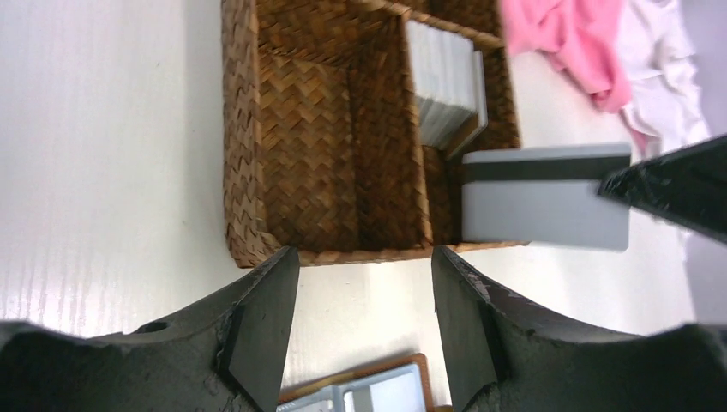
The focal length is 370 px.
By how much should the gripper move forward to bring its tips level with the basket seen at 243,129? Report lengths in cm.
About 7.1 cm.

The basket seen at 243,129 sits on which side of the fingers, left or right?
From what I can see, left.

